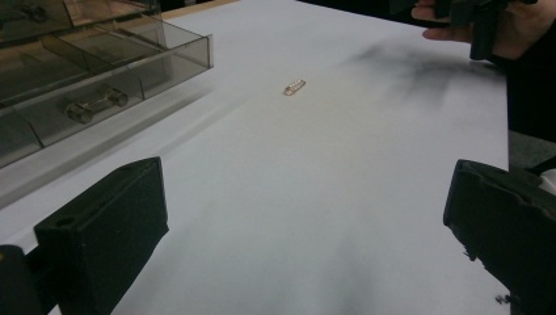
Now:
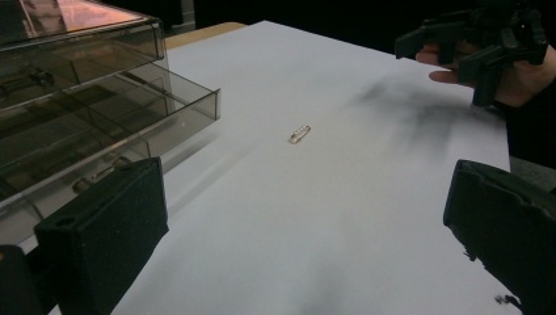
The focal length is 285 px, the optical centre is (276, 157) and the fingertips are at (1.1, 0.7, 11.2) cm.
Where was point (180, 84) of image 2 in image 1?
[172, 32]
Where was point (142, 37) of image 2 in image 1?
out of view
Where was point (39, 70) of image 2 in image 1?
[31, 3]
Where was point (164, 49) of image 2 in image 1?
out of view
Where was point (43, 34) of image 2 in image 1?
out of view
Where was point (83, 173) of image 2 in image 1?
[75, 100]
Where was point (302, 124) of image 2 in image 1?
[297, 78]
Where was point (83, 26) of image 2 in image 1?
out of view
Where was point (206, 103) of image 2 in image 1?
[198, 48]
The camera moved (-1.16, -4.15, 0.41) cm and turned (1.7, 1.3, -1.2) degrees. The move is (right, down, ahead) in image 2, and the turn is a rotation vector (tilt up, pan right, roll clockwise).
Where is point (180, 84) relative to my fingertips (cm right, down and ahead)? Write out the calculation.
Match in image 1: (172, 32)
Lens distortion: small
With the camera's turn undone = (172, 32) rotated by (-1.7, -1.3, 1.2) degrees = (169, 39)
Shift in y = 39 − 84 = -45 px
Pixels from centre = 39 − 157 = -118 px
Depth = (focal length × move down − pixels from centre × move ahead) / shift = (285 × (-4.15) − (-118) × 0.41) / (-45) = (-1182.75 − (-48.38)) / (-45) = -1134.37 / (-45) = 25.2 cm
Right of the camera = (x − centre x) × depth / focal length = (180 − 276) × 25.2 / 285 = -8.5 cm
Down from the camera = (y − centre y) × depth / focal length = (84 − 157) × 25.2 / 285 = -6.5 cm
From the fingertips = (right, down, depth) − fingertips = (-8.5, -6.5, 25.2) − (1.1, 0.7, 11.2) = (-9.6, -7.2, 14.0) cm
If I closed now, would that point be between the fingertips? no
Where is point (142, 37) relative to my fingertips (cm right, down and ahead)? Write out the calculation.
Match in image 1: out of view, so can't triangulate
Estimated depth ≈ 23.2 cm
Right of the camera ≈ -11.1 cm
Down from the camera ≈ -9.8 cm
From the fingertips = (right, down, depth) − fingertips = (-11.1, -9.8, 23.2) − (1.1, 0.7, 11.2) = (-12.2, -10.5, 12.0) cm
If I closed now, would that point be between the fingertips? no
